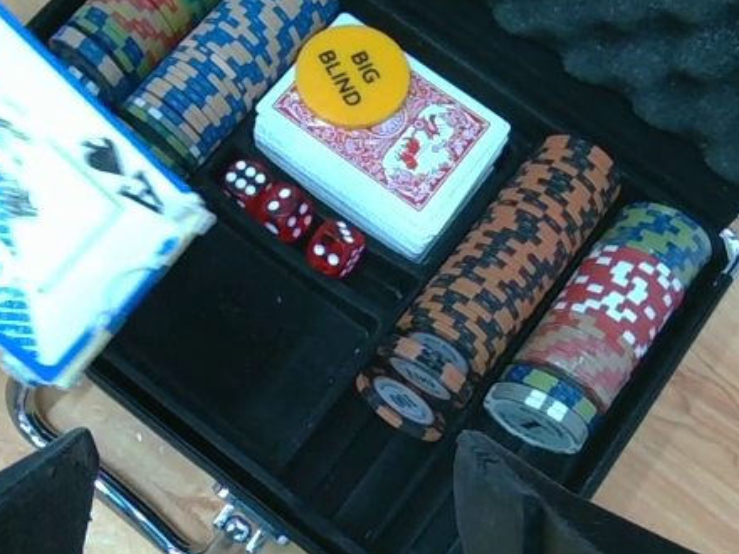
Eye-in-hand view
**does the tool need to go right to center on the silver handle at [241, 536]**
no

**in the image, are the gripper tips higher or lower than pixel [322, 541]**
Higher.

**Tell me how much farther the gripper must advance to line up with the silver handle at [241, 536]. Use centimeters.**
3.9cm.

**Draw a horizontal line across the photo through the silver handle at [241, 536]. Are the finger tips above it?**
Yes.

